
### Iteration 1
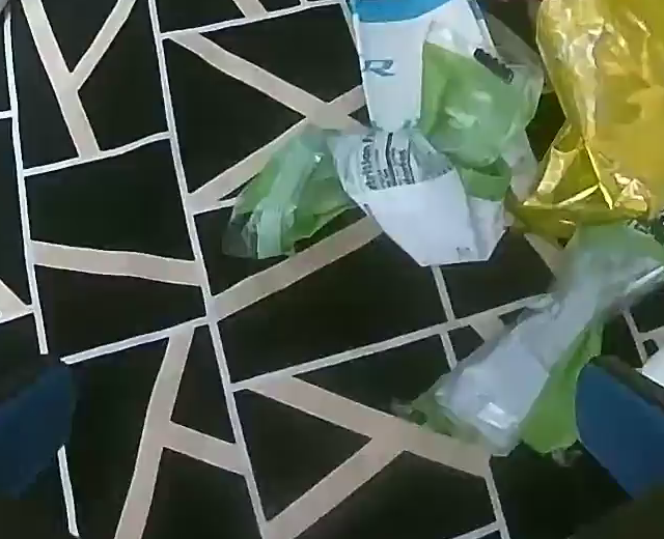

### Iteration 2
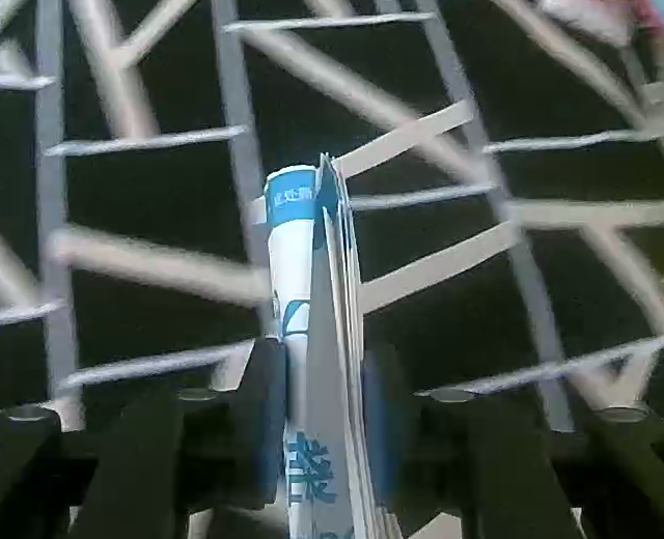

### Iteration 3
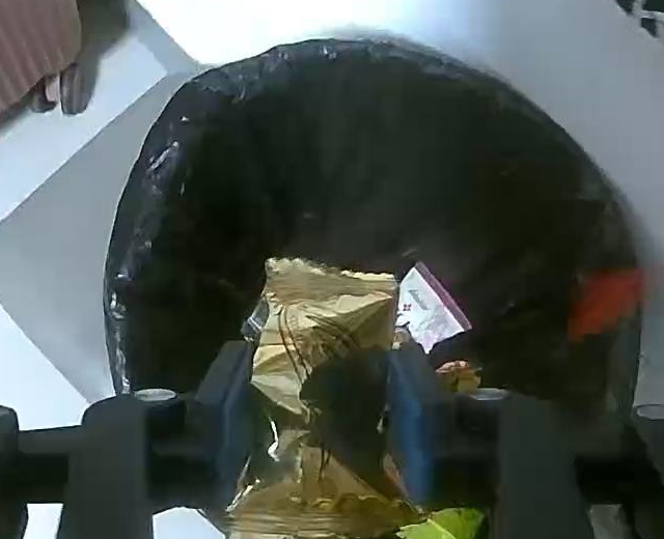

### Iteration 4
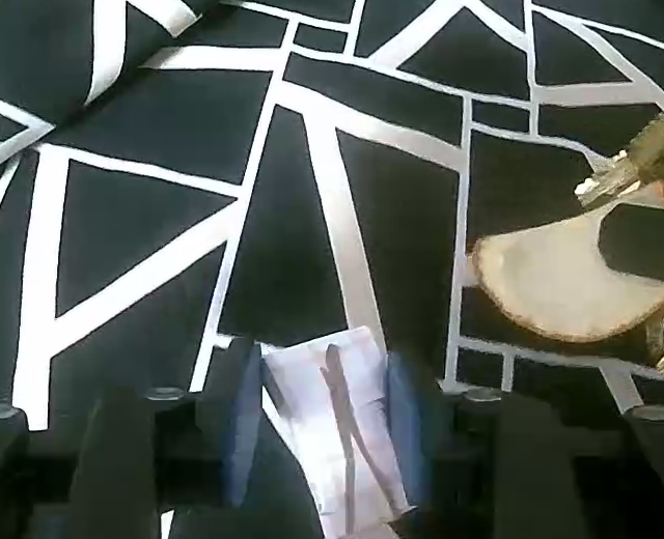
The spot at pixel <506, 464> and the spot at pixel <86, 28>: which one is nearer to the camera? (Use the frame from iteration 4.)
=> Measured from the camera, the closer of the spot at pixel <506, 464> and the spot at pixel <86, 28> is the spot at pixel <506, 464>.
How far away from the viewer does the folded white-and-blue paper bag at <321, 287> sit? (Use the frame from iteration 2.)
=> Relative to the camera, the folded white-and-blue paper bag at <321, 287> sits at a depth of 13.8 cm.
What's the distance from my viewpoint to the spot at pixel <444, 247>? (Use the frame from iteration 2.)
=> The depth of the spot at pixel <444, 247> is 25.9 cm.
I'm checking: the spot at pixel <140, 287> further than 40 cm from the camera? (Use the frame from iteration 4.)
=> no
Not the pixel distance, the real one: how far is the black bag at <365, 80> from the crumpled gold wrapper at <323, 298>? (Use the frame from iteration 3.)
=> The distance separating the black bag at <365, 80> and the crumpled gold wrapper at <323, 298> is roughly 28.0 cm.
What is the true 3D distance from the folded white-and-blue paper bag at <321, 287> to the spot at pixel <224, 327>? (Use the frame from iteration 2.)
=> The actual distance between the folded white-and-blue paper bag at <321, 287> and the spot at pixel <224, 327> is close to 10.5 cm.
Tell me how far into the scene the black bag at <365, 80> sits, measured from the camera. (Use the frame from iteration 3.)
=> The black bag at <365, 80> is at a depth of 42.4 cm.
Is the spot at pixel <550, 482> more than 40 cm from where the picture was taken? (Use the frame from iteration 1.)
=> no
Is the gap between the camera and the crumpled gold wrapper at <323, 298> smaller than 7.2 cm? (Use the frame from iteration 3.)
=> no
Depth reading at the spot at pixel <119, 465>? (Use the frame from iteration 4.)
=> The distance from the camera to the spot at pixel <119, 465> is 8.3 cm.
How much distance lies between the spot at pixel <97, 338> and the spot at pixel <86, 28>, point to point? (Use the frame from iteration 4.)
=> Measured point to point, the spot at pixel <97, 338> and the spot at pixel <86, 28> are 9.1 cm apart.
